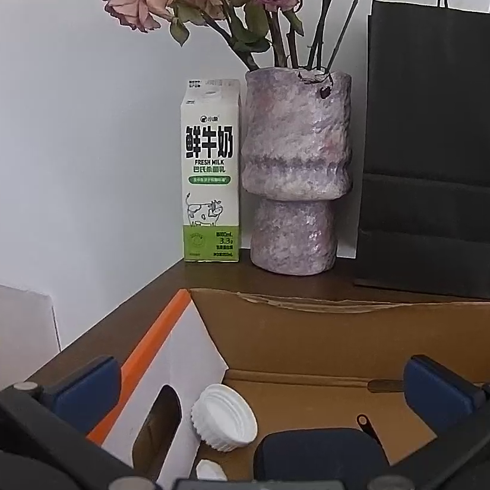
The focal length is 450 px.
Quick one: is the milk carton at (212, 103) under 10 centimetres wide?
Yep.
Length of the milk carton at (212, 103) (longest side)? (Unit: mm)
232
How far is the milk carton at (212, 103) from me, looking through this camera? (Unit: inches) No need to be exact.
20
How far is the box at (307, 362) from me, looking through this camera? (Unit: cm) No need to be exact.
31
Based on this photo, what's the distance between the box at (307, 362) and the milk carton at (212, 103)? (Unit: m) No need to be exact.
0.34
